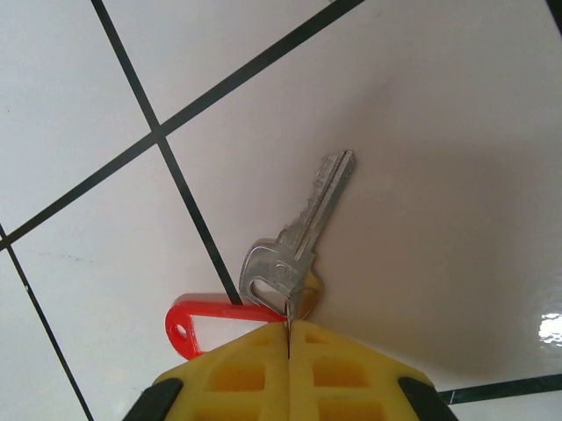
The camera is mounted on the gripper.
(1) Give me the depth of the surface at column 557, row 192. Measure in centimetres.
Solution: roughly 7.2cm
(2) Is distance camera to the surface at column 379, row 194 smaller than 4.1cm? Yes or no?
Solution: no
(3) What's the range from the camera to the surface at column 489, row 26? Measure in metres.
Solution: roughly 0.071m
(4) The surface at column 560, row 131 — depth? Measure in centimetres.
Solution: roughly 6.9cm
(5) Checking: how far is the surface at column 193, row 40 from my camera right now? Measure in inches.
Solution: roughly 3.8in
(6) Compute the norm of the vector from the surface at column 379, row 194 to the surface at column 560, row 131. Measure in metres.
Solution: roughly 0.038m
